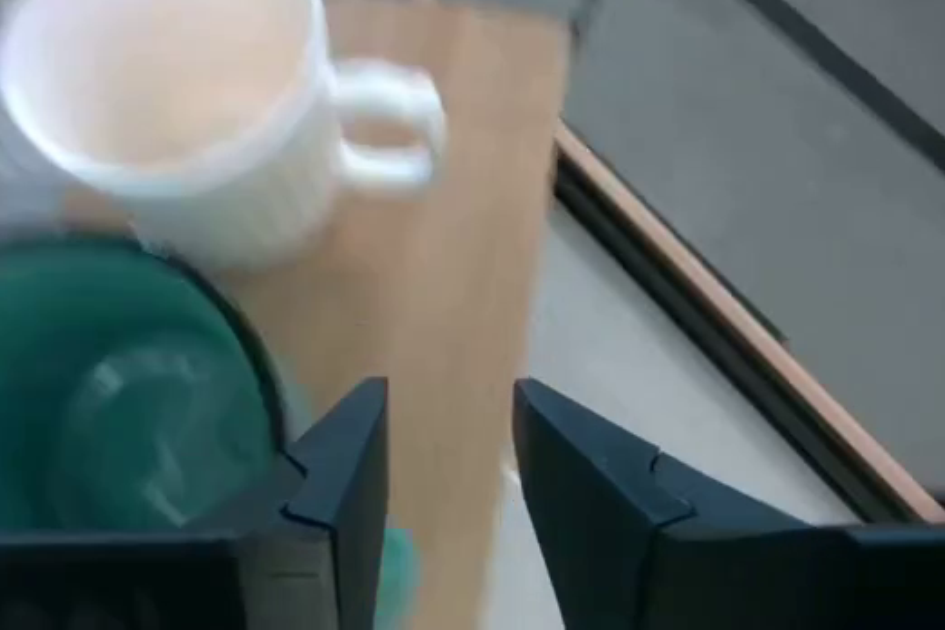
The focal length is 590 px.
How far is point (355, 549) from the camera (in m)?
0.07
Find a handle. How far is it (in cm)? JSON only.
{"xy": [382, 89], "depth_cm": 15.9}
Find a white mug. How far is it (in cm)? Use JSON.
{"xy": [225, 194], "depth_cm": 15.5}
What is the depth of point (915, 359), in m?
1.28
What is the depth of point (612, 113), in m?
1.40
